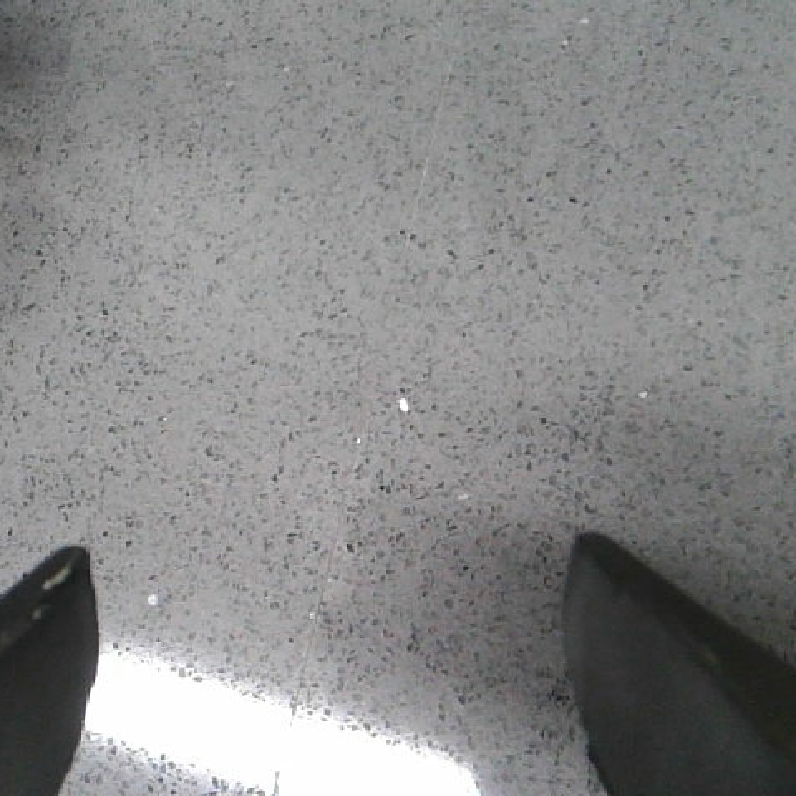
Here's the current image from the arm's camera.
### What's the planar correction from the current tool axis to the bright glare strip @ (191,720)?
Move 51 millimeters to the left and 140 millimeters down.

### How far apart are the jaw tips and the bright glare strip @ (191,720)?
I estimate 196 millimeters.

